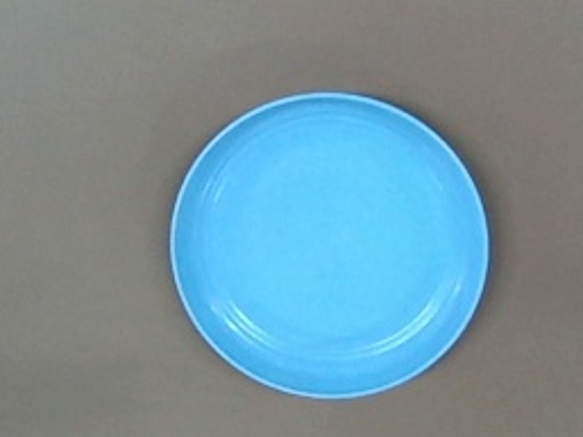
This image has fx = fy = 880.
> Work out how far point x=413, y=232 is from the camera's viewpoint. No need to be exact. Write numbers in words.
fifty-six centimetres
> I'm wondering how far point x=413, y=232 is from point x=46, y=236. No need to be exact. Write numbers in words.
twenty-four centimetres
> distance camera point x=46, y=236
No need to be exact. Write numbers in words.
sixty centimetres
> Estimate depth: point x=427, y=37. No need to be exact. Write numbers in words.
fifty-three centimetres
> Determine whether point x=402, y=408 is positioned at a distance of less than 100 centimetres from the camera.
yes
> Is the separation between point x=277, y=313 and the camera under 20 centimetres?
no
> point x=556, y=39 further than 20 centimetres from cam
yes
